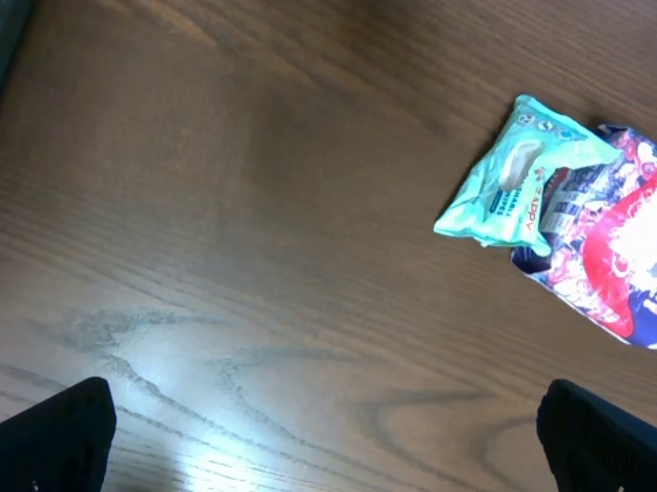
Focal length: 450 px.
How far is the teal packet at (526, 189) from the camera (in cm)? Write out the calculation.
Real size ~ 10.7 cm
Edge pixels: (491, 245), (572, 120)
Apparent size = sqrt((572 - 491)**2 + (245 - 120)**2) = 149 px
Depth = focal length * real size / apparent size = 450 * 10.7 / 149 = 32.3 cm
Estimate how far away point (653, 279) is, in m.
0.308
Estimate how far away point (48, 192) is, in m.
0.295
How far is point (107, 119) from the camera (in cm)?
30.0
